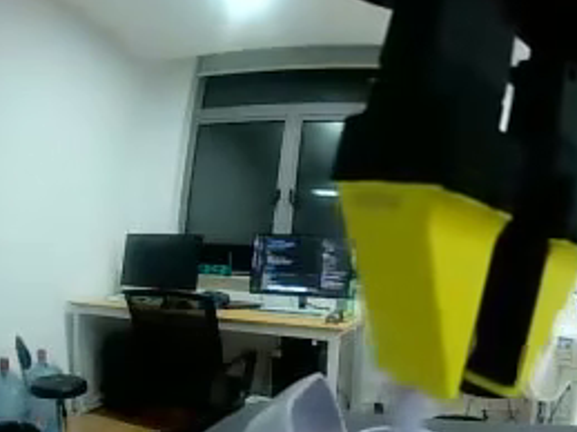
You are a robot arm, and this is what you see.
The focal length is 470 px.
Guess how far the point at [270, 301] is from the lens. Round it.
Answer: 2.7 metres
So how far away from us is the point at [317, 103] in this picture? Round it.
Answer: 3.3 metres
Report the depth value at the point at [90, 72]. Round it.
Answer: 2.7 metres
